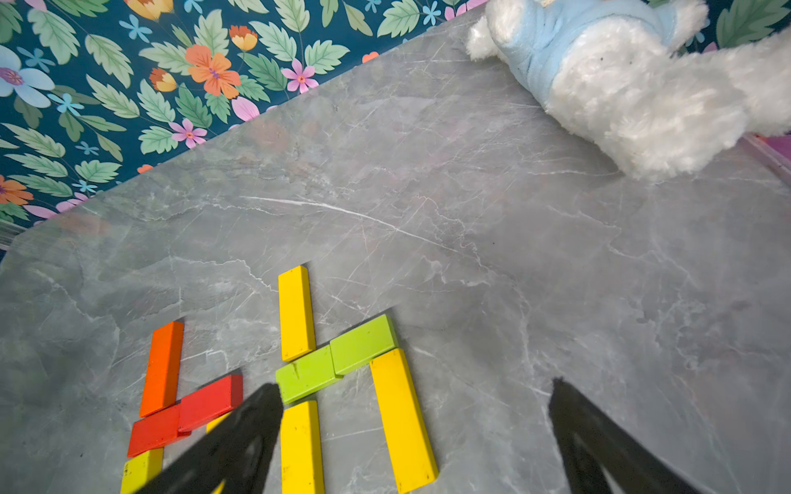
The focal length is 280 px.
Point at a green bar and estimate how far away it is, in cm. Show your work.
Pixel: (369, 340)
Edge pixels: (333, 359), (393, 329)
Apparent size = √((393 − 333)² + (359 − 329)²) = 67 px
True size ≈ 6.2 cm
Depth = focal length × true size ÷ apparent size = 280 × 6.2 ÷ 67 = 25.9 cm
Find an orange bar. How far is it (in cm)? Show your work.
Pixel: (169, 336)
Edge pixels: (147, 367), (178, 372)
Apparent size = √((178 − 147)² + (372 − 367)²) = 31 px
True size ≈ 3.7 cm
Depth = focal length × true size ÷ apparent size = 280 × 3.7 ÷ 31 = 33.4 cm
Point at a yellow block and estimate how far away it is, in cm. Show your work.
Pixel: (413, 462)
Edge pixels: (383, 425), (422, 416)
Apparent size = √((422 − 383)² + (425 − 416)²) = 40 px
True size ≈ 3.2 cm
Depth = focal length × true size ÷ apparent size = 280 × 3.2 ÷ 40 = 22.4 cm
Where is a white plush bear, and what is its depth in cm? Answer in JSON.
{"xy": [663, 108], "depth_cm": 17.6}
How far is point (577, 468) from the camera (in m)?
0.08
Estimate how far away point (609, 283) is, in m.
0.23
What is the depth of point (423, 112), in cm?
37.8
